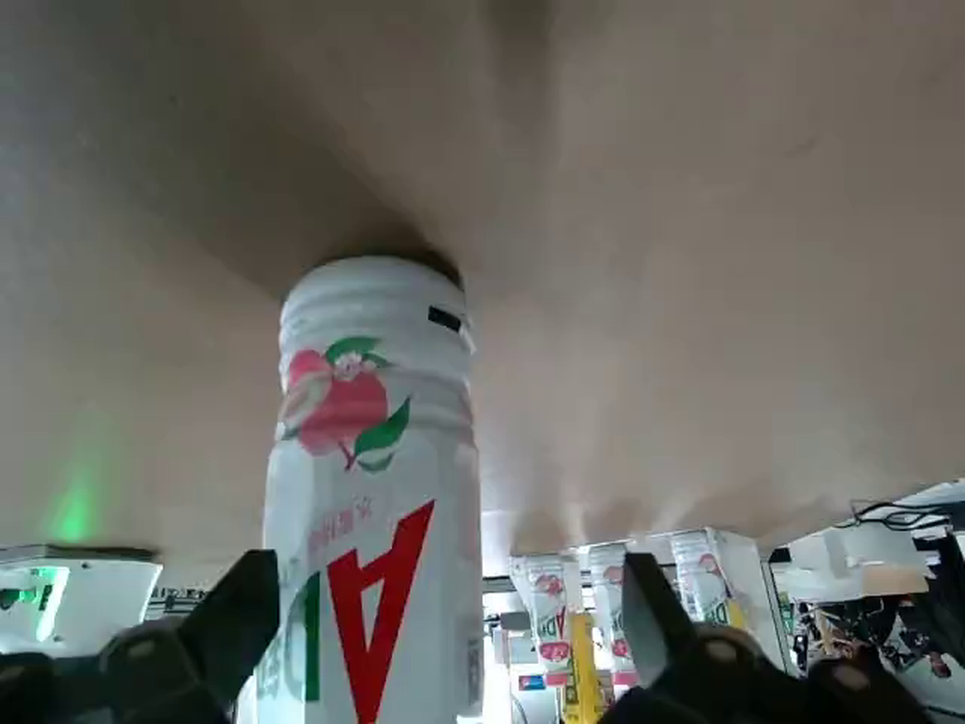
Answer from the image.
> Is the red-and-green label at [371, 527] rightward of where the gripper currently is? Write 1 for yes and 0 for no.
0
